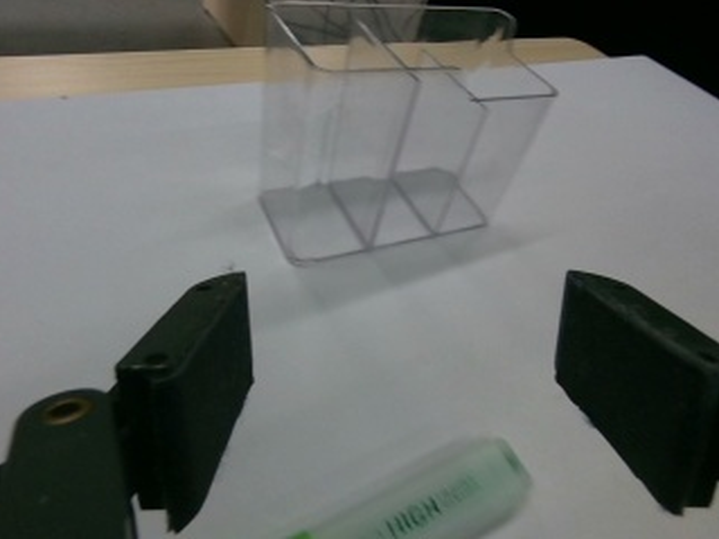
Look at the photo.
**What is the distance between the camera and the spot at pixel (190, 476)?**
It's 0.069 m away.

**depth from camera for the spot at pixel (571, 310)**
The camera is 0.095 m from the spot at pixel (571, 310).

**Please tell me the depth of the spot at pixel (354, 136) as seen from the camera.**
About 0.207 m from the camera.

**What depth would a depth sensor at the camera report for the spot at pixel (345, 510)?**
Close to 0.158 m.

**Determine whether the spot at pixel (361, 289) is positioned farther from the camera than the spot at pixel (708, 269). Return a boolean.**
False

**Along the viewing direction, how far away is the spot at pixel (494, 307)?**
It's roughly 0.249 m from the lens.

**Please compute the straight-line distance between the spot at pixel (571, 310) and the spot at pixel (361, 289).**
Looks like 0.150 m.

